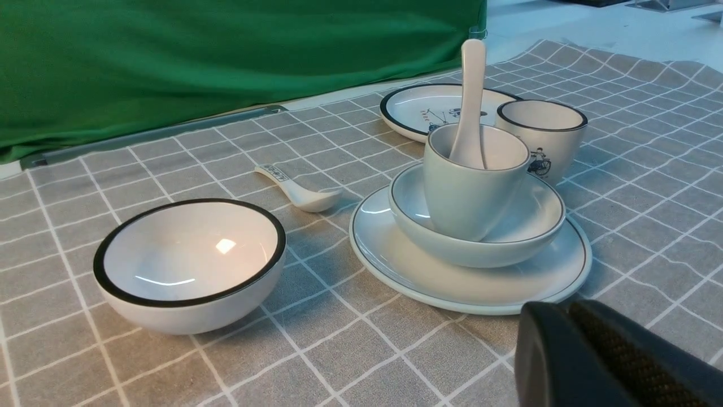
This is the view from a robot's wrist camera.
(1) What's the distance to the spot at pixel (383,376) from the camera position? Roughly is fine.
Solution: 31 centimetres
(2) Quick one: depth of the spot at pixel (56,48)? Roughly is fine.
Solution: 52 centimetres
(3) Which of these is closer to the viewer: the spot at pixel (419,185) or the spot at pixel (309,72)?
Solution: The spot at pixel (419,185)
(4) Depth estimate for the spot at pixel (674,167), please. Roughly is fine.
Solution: 55 centimetres
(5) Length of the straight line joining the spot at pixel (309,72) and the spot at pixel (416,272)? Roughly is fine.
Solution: 41 centimetres
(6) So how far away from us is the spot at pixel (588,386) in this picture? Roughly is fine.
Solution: 8 centimetres
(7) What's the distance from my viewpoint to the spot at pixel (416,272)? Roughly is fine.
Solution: 38 centimetres
